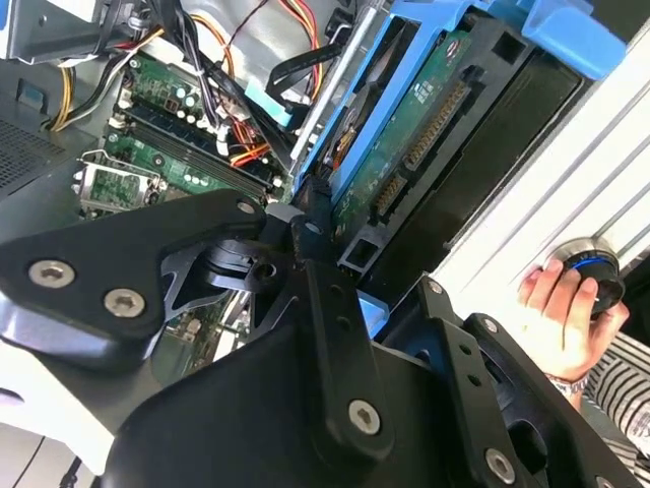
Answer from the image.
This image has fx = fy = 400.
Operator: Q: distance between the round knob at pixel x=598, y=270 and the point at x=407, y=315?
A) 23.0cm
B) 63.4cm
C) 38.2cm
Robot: C)
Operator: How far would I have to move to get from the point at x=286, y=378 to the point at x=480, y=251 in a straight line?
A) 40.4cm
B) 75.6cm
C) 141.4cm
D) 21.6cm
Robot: A)
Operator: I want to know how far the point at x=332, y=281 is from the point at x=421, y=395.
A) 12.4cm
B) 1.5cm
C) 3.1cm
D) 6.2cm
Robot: C)
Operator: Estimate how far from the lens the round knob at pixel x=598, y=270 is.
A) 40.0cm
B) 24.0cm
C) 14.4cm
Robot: A)
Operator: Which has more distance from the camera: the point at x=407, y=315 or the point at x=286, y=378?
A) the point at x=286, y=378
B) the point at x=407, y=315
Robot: B)
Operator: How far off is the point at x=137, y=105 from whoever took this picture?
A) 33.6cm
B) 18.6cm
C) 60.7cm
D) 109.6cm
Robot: A)
